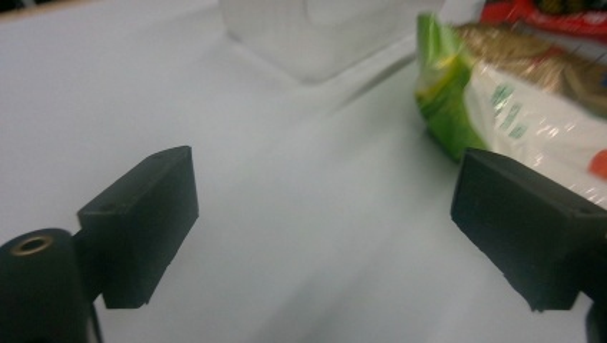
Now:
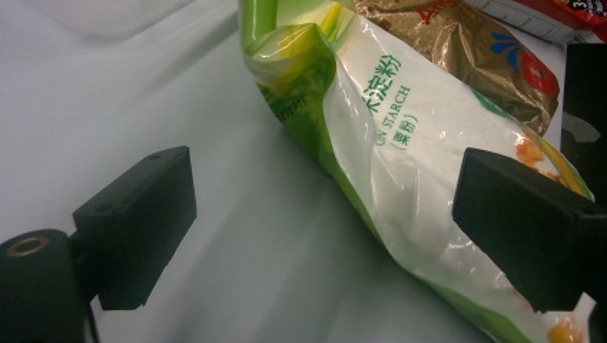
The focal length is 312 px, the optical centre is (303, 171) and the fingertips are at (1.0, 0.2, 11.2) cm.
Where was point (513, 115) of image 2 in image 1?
out of view
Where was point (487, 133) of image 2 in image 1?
[592, 134]
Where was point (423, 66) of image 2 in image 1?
[533, 90]
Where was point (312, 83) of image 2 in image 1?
[453, 89]
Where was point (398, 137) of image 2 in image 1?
[513, 135]
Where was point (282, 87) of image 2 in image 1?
[433, 93]
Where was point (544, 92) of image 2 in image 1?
out of view
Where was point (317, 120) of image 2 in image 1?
[454, 114]
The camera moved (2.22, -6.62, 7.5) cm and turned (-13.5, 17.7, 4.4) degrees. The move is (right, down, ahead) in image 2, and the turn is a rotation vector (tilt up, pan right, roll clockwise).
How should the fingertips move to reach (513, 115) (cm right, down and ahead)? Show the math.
Same point in image 1: out of view, so can't triangulate
Depth by eye ~ 18.3 cm
Right of the camera = (x - centre x) * depth / focal length = (513 - 303) * 18.3 / 312 = 12.3 cm
Down from the camera = (y - centre y) * depth / focal length = (115 - 171) * 18.3 / 312 = -3.3 cm
From the fingertips = (right, down, depth) - fingertips = (12.3, -3.3, 18.3) - (1.0, 0.2, 11.2) = (11.3, -3.5, 7.1) cm
Would the fingertips close on that exact spot? no
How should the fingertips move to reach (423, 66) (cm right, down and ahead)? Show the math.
Same point in image 1: (533, 90)
Lens distortion: small
With the camera's turn undone = (533, 90) rotated by (13.5, -17.7, -4.4) degrees = (413, 11)
Shift in y = 11 - 66 = -55 px
Pixels from centre = 11 - 171 = -160 px
Depth = (focal length * move down - pixels from centre * move ahead) / shift = (312 * (-6.62) - (-160) * 7.5) / (-55) = (-2065.44 - (-1200)) / (-55) = -865.44 / (-55) = 15.7 cm
Right of the camera = (x - centre x) * depth / focal length = (423 - 303) * 15.7 / 312 = 6.0 cm
Down from the camera = (y - centre y) * depth / focal length = (66 - 171) * 15.7 / 312 = -5.3 cm
From the fingertips = (right, down, depth) - fingertips = (6.0, -5.3, 15.7) - (1.0, 0.2, 11.2) = (5.0, -5.5, 4.5) cm
Would the fingertips close on that exact spot? no
